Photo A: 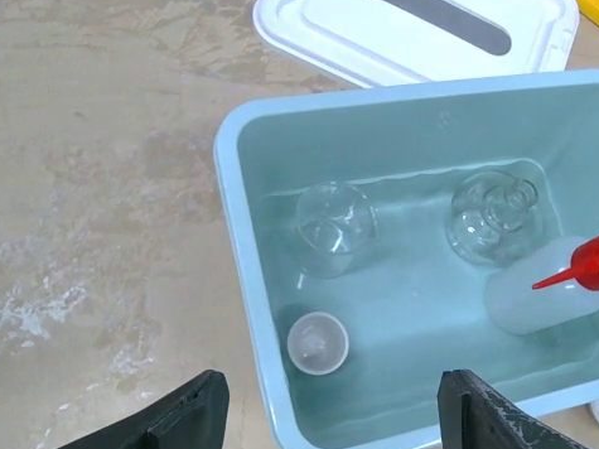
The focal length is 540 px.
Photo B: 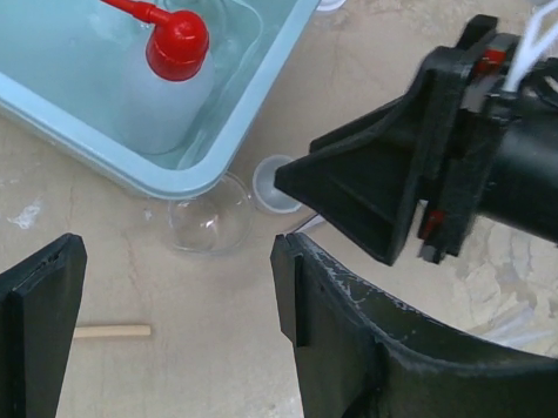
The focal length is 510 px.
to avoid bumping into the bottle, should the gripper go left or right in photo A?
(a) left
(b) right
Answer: (a) left
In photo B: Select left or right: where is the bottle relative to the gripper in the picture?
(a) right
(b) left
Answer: (b) left
